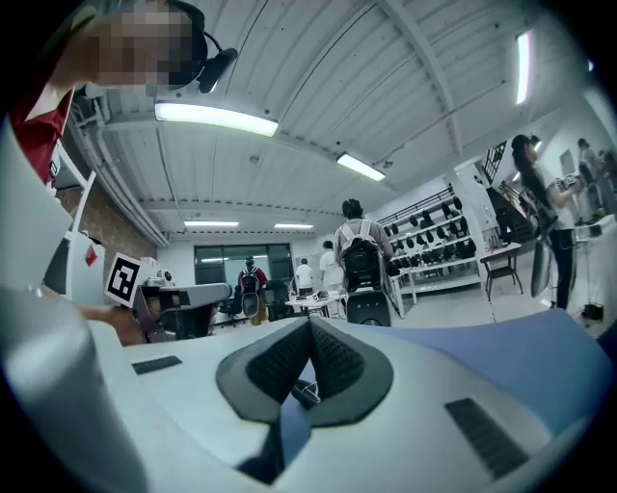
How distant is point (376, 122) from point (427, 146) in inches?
58.40

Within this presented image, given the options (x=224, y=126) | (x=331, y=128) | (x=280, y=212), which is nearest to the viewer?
(x=224, y=126)

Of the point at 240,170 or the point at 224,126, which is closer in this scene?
the point at 224,126

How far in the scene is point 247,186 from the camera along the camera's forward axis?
2.661 meters

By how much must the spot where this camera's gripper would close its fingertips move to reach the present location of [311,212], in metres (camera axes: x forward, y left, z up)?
(4.298, -0.063, 1.053)

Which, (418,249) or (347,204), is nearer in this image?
(347,204)

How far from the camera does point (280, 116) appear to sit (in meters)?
1.464

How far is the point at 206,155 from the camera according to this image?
1715mm

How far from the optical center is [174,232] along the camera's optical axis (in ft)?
11.579

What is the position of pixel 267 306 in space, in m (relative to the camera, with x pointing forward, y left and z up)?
(2.360, 0.736, -1.074)

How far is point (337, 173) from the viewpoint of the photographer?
9.323ft

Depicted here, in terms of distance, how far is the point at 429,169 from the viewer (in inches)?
112.53

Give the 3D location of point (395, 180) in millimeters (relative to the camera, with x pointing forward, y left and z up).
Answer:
(3340, -2259, 1699)

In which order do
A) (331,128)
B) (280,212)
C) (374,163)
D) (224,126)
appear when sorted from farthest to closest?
1. (280,212)
2. (374,163)
3. (331,128)
4. (224,126)

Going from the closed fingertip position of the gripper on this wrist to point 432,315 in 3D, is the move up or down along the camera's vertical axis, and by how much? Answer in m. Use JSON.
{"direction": "down", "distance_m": 1.078}

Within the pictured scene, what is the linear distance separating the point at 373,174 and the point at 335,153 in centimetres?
78.9

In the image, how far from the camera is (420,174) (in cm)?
307.9

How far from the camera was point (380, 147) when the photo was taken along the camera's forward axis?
7.279 feet

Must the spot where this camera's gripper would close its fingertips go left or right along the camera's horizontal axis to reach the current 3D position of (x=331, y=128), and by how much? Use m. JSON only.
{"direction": "right", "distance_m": 0.313}

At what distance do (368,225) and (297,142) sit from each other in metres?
1.613

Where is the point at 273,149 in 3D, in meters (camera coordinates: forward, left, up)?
(1.977, 0.565, 1.467)

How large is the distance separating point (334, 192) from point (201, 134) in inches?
116.61

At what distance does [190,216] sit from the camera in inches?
119.37

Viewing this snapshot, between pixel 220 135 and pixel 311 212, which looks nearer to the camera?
pixel 220 135

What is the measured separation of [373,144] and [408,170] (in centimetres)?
153.9

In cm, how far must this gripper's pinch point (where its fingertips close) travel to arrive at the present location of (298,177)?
301.1

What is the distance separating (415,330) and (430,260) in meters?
3.262
